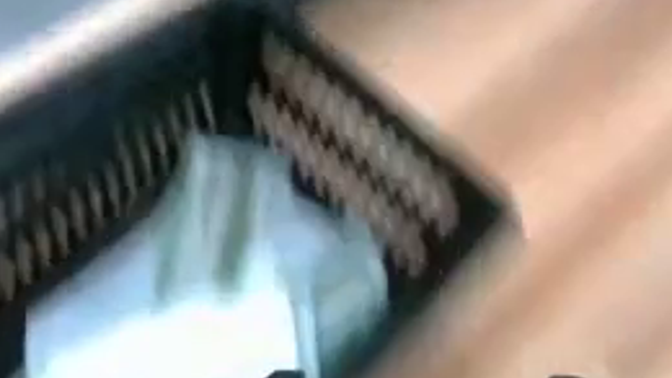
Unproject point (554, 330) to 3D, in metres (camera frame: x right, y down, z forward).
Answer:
(0.072, 0.046, 0.270)

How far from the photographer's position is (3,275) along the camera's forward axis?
23.8 cm

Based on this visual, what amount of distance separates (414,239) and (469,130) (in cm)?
7.2

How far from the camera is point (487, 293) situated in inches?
10.73

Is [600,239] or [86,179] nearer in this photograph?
[86,179]

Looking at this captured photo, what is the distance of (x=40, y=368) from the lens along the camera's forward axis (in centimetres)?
22.0

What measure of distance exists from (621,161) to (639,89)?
0.034 metres

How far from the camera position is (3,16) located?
104.0 centimetres

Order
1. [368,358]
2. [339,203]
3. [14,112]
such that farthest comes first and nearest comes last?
[339,203] > [14,112] > [368,358]

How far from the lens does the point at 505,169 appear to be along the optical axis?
0.966ft

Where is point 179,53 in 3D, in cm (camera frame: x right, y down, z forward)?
(-4.5, -3.9, 25.0)

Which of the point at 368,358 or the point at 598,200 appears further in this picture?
the point at 598,200

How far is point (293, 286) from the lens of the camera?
235 millimetres

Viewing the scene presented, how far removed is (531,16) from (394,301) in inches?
5.87

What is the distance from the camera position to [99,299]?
23.8 centimetres

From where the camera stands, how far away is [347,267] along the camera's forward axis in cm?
24.5

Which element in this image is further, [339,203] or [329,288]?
[339,203]

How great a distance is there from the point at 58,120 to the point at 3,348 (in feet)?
0.221

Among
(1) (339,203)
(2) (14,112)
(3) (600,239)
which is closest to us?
(2) (14,112)

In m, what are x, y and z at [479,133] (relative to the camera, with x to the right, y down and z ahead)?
(0.051, -0.019, 0.300)

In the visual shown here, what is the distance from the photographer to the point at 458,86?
30.7 centimetres

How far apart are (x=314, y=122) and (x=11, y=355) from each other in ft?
0.361

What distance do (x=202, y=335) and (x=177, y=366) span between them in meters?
0.011
